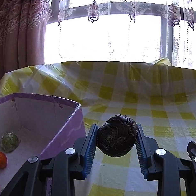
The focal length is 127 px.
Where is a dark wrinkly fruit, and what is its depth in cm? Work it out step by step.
Pixel: (116, 138)
Edge pixels: (101, 152), (133, 120)
Span in pixels = √((133 − 101)² + (152 − 120)²) = 45 px
True span ≈ 4.2 cm
Distance = focal length × true span ÷ span in pixels = 127 × 4.2 ÷ 45 = 11.9 cm
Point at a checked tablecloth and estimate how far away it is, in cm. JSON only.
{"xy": [158, 104], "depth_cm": 53.2}
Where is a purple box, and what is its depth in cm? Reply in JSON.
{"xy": [67, 135], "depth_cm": 16.1}
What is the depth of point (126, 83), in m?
0.56
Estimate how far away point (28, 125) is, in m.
0.30
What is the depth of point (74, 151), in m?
0.07
